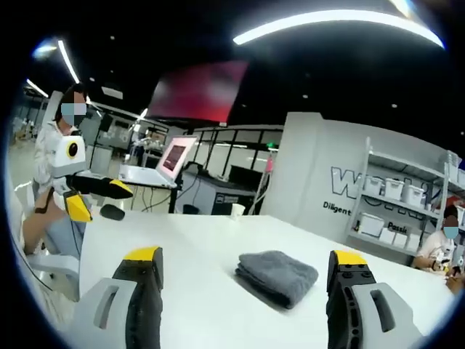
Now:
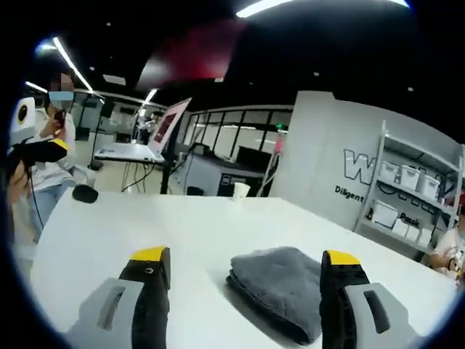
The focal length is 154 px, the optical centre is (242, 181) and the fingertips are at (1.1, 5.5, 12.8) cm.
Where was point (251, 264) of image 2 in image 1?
[252, 258]
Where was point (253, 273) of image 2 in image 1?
[253, 263]
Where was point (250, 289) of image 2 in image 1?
[252, 272]
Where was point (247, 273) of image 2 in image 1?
[250, 263]
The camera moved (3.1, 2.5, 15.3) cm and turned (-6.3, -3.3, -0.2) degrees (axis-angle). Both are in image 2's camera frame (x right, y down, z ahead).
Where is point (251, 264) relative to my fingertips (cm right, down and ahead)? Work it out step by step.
In image 1: (252, 258)
Lens distortion: too large to triangulate
Estimated depth ≈ 21.5 cm
Right of the camera ≈ 1.4 cm
Down from the camera ≈ 12.8 cm
From the fingertips = (right, down, depth) − fingertips = (1.4, 12.8, 21.5) − (1.1, 5.5, 12.8) = (0.3, 7.3, 8.7) cm
Would closing now pinch that exact spot? no
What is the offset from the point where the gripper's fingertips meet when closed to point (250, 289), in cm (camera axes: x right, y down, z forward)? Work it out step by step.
In image 1: (252, 272)
Lens distortion: large, but it mostly cancels out here
Corrected for the turn = (252, 272) rotated by (6.3, 3.3, 0.2) degrees = (260, 251)
Shift in y = 251 − 289 = -38 px
Pixels from centre = 251 − 181 = 70 px
Depth = (focal length × move down − pixels from centre × move ahead) / shift = (154 × 2.5 − 70 × 15.3) / (-38) = (385 − 1071) / (-38) = -686 / (-38) = 18.1 cm
Right of the camera ≈ 1.1 cm
Down from the camera ≈ 15.3 cm
From the fingertips = (right, down, depth) − fingertips = (1.1, 15.3, 18.1) − (1.1, 5.5, 12.8) = (0.0, 9.8, 5.3) cm
Would closing now pinch that exact spot? no
